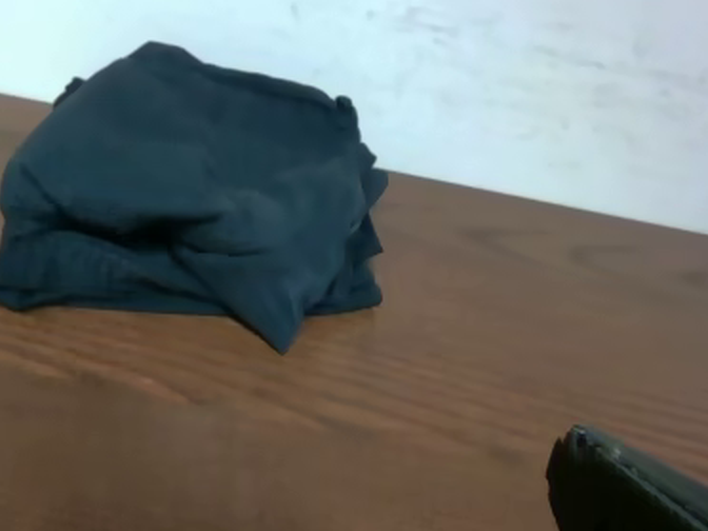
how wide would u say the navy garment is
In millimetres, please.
Approx. 225 millimeters
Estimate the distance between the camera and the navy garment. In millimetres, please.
Approx. 360 millimeters
